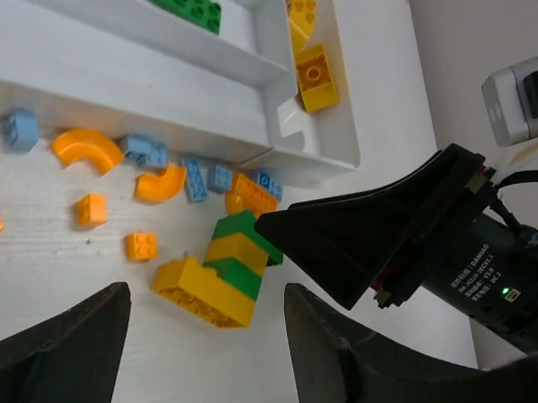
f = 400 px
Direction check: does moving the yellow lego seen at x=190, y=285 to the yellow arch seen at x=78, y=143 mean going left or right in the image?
left

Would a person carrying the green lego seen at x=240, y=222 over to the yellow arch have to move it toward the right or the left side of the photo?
left

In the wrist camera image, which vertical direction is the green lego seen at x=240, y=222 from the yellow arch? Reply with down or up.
down

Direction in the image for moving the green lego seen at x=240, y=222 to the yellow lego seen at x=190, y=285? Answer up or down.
down

